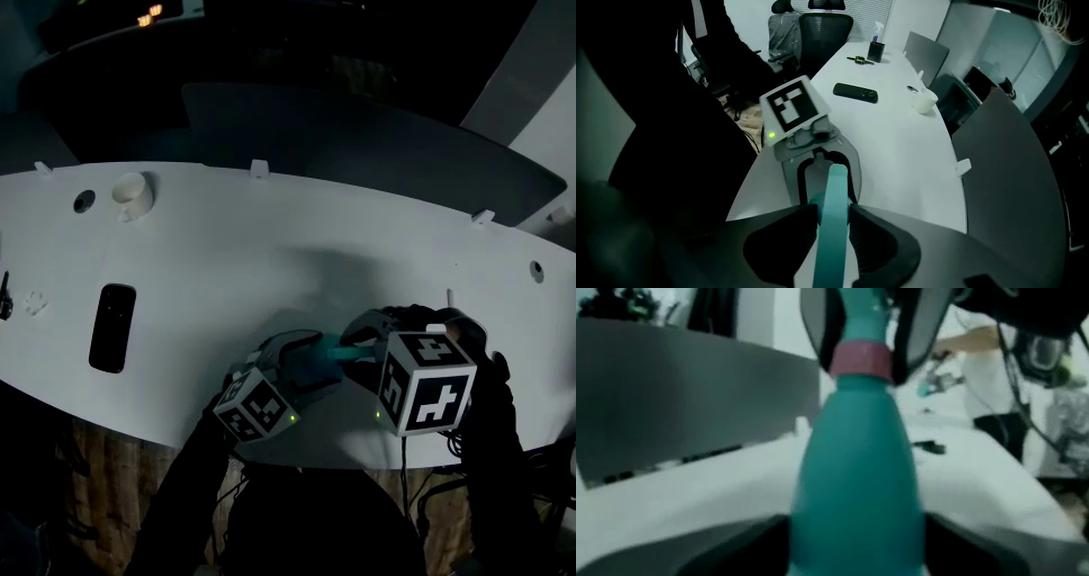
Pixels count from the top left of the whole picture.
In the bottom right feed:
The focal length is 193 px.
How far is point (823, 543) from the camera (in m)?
0.065
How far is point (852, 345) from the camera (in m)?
0.081
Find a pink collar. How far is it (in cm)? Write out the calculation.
Pixel: (863, 360)
Edges: (834, 356), (890, 363)
Size in pixels = sqrt((890 - 834)^2 + (363 - 356)^2) = 56 px
Real size ≈ 2.5 cm
Depth = focal length * real size / size in pixels = 193 * 2.5 / 56 = 8.6 cm
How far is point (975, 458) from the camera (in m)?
0.380
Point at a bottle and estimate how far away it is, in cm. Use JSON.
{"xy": [855, 514], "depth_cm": 7.5}
